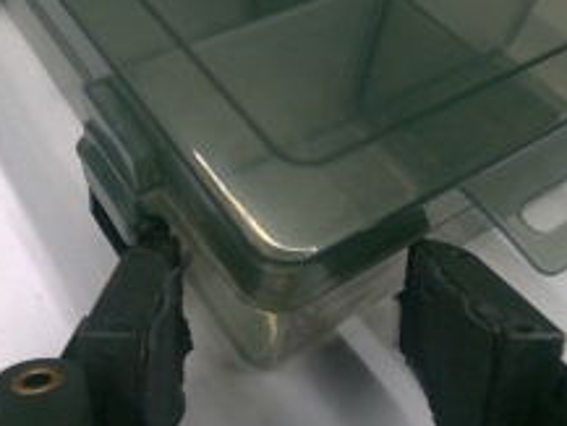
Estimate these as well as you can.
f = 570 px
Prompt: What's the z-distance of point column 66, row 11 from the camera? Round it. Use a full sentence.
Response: The range from the camera to point column 66, row 11 is 10 cm.

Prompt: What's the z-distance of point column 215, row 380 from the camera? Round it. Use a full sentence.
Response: The range from the camera to point column 215, row 380 is 11 cm.

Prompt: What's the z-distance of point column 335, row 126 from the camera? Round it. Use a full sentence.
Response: The range from the camera to point column 335, row 126 is 9 cm.

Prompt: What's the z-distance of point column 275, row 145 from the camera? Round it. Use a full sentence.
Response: The range from the camera to point column 275, row 145 is 9 cm.

